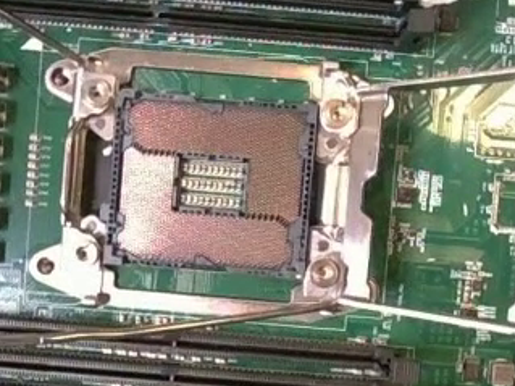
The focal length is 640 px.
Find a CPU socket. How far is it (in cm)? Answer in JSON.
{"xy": [207, 181], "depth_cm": 18.8}
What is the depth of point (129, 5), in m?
0.19
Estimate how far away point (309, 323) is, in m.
0.19
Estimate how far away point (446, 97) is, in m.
0.19
